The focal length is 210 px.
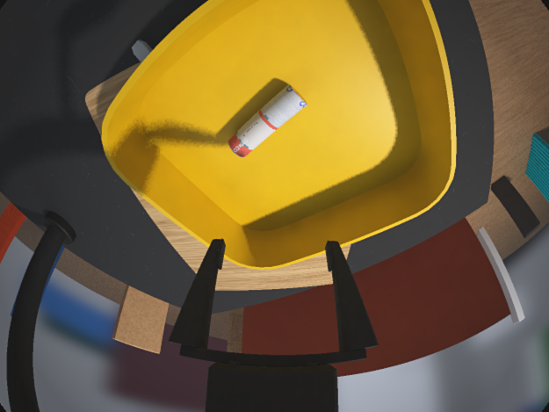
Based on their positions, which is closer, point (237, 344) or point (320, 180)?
point (320, 180)

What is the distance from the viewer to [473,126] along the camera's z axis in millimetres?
155

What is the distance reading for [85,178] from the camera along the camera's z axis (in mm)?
205

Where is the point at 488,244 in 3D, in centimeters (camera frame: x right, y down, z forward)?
(202.5, 36.3, 121.5)

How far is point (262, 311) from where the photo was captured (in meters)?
0.722

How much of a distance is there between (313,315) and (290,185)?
20.61 inches

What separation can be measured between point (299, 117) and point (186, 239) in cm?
23.6

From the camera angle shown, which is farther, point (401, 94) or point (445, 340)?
point (445, 340)

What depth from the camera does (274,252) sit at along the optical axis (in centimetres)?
24.8

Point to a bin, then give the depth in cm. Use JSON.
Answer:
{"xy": [318, 159], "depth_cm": 19.7}

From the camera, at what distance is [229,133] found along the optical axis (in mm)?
176

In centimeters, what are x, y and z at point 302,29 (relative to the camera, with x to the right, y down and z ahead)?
(2.0, -12.8, 11.4)

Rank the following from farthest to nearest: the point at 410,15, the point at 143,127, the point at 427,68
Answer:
the point at 143,127, the point at 427,68, the point at 410,15

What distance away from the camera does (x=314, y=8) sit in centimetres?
10.1

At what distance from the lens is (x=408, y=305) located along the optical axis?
0.417 metres

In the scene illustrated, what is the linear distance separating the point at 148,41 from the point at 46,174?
287 millimetres

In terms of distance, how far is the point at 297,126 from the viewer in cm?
17.3

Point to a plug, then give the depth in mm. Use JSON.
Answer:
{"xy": [141, 50], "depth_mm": 111}

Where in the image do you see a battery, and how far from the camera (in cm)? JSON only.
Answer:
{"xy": [266, 121], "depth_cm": 14.9}

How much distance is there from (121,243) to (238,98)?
1.109ft
